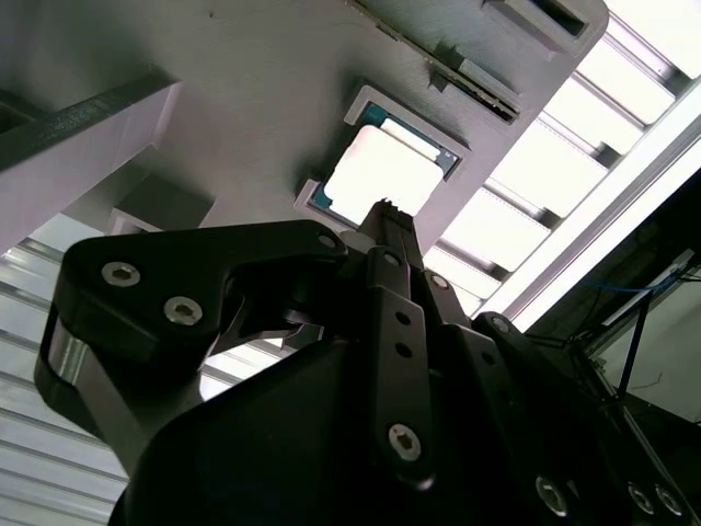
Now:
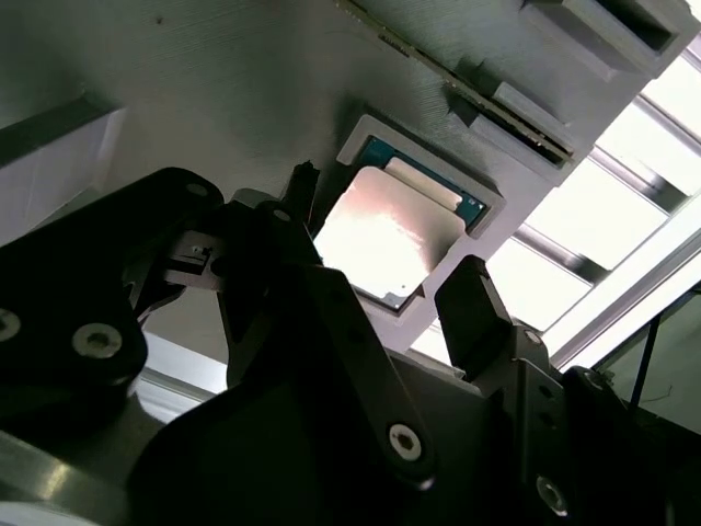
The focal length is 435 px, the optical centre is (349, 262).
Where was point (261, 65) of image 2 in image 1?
[286, 48]
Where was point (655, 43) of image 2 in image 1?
[574, 30]
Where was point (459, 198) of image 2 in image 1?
[438, 152]
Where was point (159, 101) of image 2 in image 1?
[207, 76]
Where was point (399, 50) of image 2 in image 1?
[390, 36]
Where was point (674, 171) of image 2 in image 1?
[609, 134]
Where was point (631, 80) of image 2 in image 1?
[564, 59]
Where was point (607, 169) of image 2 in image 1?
[557, 133]
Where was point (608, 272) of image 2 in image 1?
[562, 219]
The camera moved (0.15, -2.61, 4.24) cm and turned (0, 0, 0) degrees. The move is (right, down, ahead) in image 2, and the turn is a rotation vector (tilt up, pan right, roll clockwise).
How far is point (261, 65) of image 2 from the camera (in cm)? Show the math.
Match in image 1: (286, 48)
Lens distortion: small
Without the rotation = (286, 48) rotated by (0, 0, 0) degrees = (286, 48)
Parallax in x = 286 − 261 = 25 px
Pixels from centre = 286 − 349 = -63 px
Depth = (focal length × move right − pixels from centre × move ahead) / parallax = (435 × 0.15 − (-63) × 4.24) / 25 = (65.25 − (-267.12)) / 25 = 332.37 / 25 = 13.3 cm
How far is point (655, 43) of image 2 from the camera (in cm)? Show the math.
Match in image 1: (574, 30)
Lens distortion: small
Without the rotation = (574, 30) rotated by (0, 0, 0) degrees = (574, 30)
Parallax in x = 574 − 655 = -81 px
Pixels from centre = 574 − 349 = 225 px
Depth = (focal length × move right − pixels from centre × move ahead) / parallax = (435 × 0.15 − 225 × 4.24) / (-81) = (65.25 − 954) / (-81) = -888.75 / (-81) = 11.0 cm
